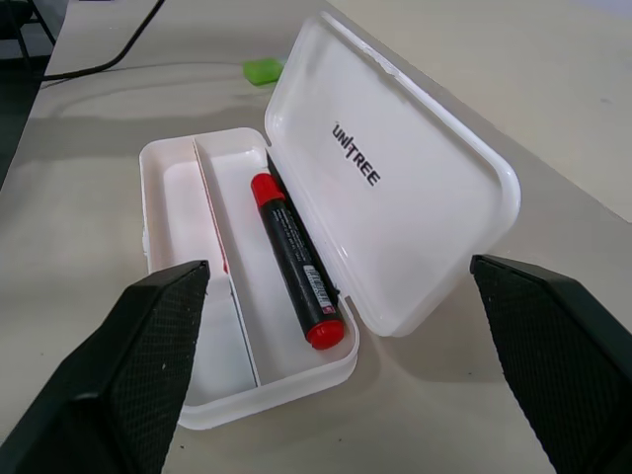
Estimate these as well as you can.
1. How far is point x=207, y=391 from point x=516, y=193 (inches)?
5.5 in.
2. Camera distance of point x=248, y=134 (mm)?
279 mm.
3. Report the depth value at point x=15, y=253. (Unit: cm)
21.5 cm.
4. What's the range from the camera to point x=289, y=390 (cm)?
15.8 cm.
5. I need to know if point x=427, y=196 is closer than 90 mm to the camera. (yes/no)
No.
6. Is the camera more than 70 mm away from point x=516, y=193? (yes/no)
Yes.
